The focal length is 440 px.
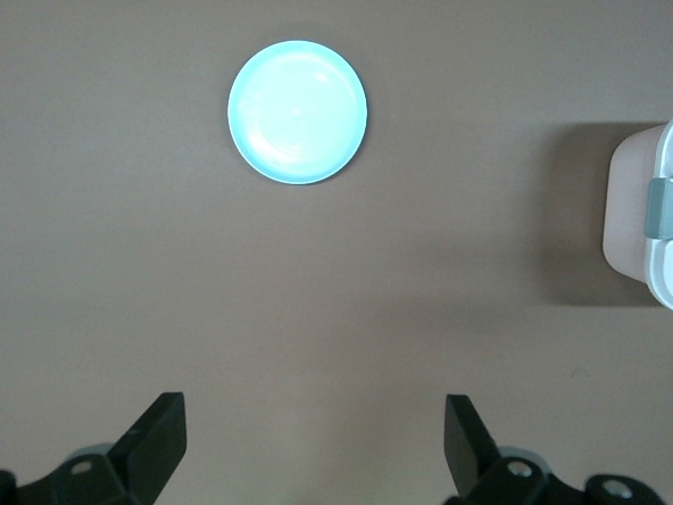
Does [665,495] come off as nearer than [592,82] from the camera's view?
No

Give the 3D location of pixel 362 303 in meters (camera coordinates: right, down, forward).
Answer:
(0.037, 0.073, 0.637)

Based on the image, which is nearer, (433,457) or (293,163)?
(293,163)

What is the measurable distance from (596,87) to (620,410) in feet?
1.551

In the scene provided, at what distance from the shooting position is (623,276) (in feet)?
2.048

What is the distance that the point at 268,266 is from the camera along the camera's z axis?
0.632 metres

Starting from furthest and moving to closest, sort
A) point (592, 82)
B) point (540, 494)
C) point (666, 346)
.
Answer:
point (666, 346) → point (592, 82) → point (540, 494)

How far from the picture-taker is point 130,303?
2.111 feet

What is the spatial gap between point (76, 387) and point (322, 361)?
1.224 ft

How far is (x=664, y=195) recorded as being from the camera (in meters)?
0.455

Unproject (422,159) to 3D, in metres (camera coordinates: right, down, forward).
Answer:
(0.119, -0.128, 0.607)

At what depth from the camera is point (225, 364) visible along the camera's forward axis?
65.3 centimetres

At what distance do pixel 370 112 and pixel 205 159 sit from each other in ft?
0.776

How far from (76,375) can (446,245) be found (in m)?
0.580

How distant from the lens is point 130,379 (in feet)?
2.165

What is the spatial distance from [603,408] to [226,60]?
74.2 cm

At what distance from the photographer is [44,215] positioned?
0.628 meters

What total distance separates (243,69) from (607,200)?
1.714 feet

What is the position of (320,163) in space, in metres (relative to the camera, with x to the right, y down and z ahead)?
(-0.022, -0.122, 0.601)

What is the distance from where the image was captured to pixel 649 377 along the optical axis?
64.4 cm

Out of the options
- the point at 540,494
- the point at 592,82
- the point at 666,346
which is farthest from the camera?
the point at 666,346

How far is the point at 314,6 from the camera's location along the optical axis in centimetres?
58.2

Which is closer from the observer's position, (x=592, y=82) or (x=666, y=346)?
(x=592, y=82)
